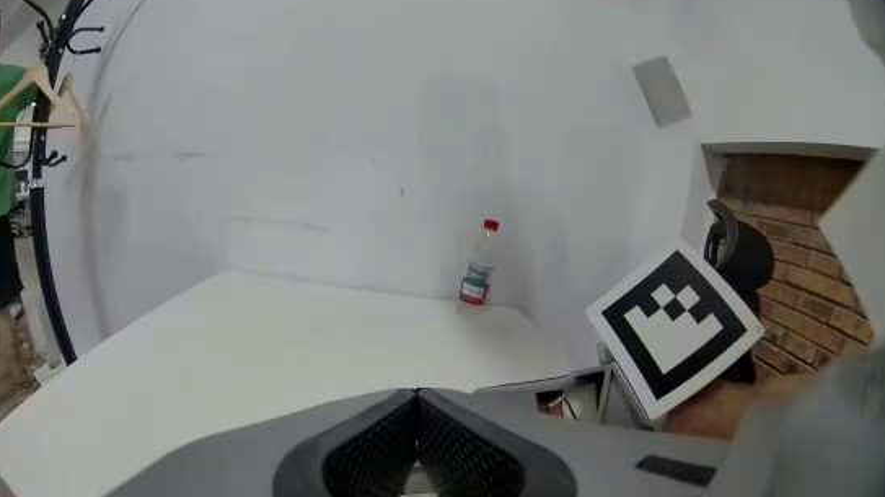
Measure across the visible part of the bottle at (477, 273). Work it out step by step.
Real span ≈ 19.4 cm
Edge pixels: (471, 303), (489, 220)
Span in the image = sqrt((489 - 471)^2 + (303 - 220)^2) = 85 px
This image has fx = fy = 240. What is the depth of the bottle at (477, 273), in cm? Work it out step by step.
Depth = focal length * real span / span in the image = 240 * 19.4 / 85 = 54.8 cm
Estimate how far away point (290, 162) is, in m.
0.546
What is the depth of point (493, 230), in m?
0.540
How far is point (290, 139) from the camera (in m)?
0.533
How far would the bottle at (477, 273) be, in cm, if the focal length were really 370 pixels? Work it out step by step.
Depth = focal length * real span / span in the image = 370 * 19.4 / 85 = 84.4 cm
